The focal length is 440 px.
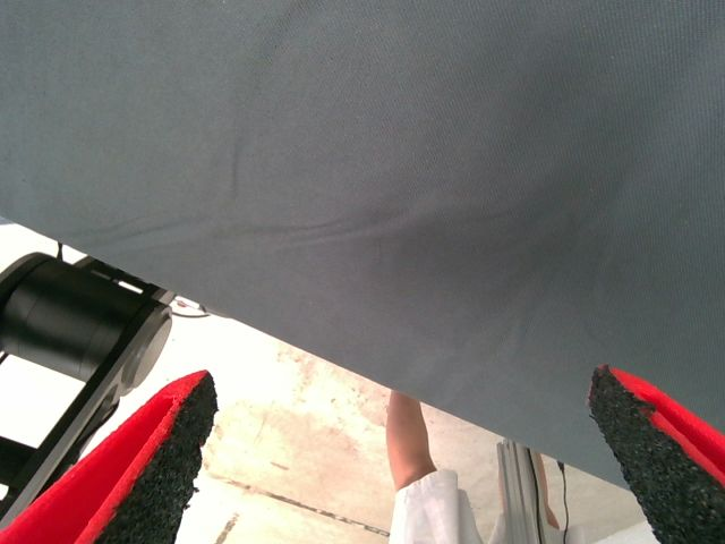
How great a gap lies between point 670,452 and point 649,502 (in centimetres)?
1.2

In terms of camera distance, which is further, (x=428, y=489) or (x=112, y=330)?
(x=428, y=489)

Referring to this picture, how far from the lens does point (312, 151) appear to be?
0.188 metres

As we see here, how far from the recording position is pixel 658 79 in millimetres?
155

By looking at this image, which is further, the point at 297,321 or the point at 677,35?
the point at 297,321

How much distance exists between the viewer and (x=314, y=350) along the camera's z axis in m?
0.264

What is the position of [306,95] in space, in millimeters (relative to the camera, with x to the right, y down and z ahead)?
(-24, -74, 174)

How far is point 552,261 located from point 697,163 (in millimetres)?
67

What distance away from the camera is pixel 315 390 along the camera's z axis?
1.765 m

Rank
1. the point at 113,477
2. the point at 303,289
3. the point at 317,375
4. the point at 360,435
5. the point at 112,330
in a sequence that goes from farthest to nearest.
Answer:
1. the point at 360,435
2. the point at 317,375
3. the point at 112,330
4. the point at 303,289
5. the point at 113,477

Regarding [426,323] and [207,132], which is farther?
[426,323]

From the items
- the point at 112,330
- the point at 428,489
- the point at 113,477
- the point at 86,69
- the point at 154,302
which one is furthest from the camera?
the point at 428,489

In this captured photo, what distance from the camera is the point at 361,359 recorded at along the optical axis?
10.35 inches

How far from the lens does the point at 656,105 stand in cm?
16.0

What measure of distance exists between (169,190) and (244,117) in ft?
0.182

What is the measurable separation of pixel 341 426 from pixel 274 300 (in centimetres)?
175.7

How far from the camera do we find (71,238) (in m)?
0.230

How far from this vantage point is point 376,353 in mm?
258

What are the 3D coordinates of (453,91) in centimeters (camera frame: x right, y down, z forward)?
(3.4, -7.2, 16.6)

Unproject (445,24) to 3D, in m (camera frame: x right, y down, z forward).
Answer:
(0.028, -0.091, 0.153)

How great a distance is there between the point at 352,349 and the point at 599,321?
13.4cm

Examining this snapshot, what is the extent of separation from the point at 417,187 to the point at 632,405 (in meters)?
0.129

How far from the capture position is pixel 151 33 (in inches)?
6.50
